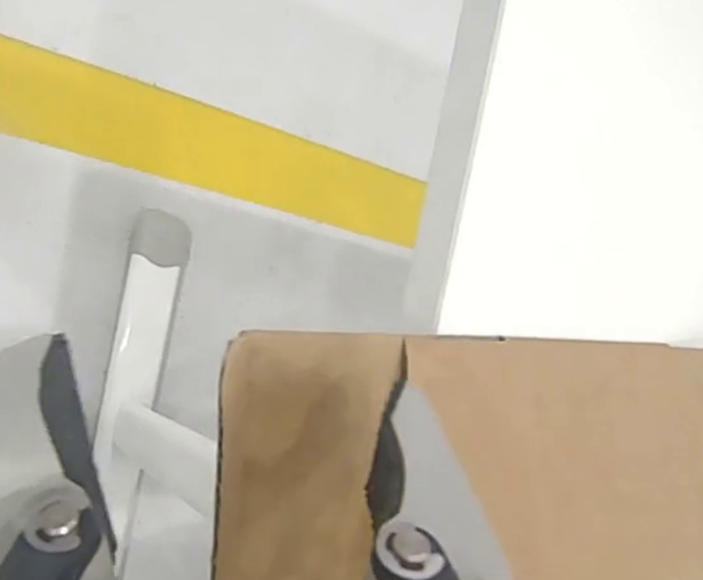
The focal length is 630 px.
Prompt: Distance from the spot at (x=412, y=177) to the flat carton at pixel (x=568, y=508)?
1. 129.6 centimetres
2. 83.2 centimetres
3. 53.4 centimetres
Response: 2. 83.2 centimetres

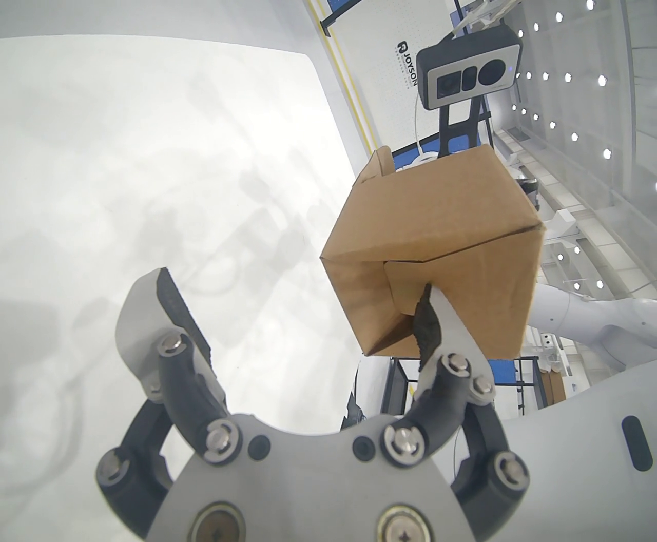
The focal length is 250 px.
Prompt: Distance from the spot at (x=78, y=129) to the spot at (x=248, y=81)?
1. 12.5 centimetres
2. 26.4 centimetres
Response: 2. 26.4 centimetres

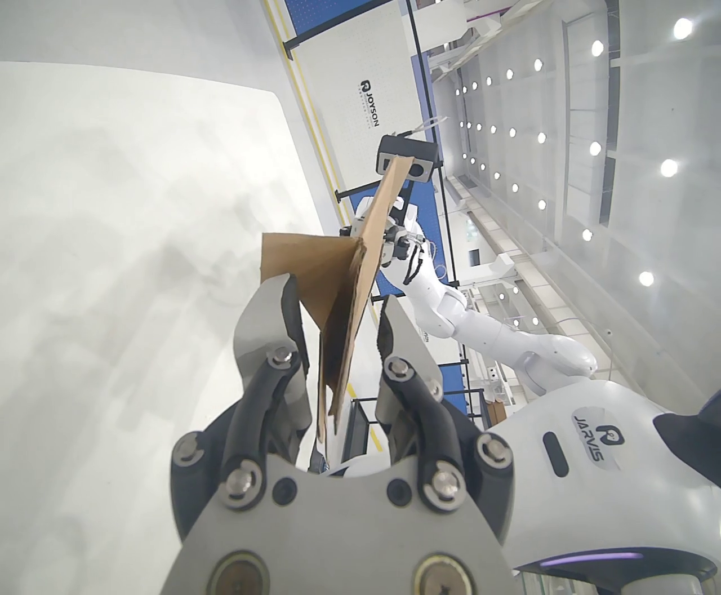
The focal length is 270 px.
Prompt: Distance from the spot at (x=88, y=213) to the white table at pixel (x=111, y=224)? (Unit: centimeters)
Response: 1.8 centimetres

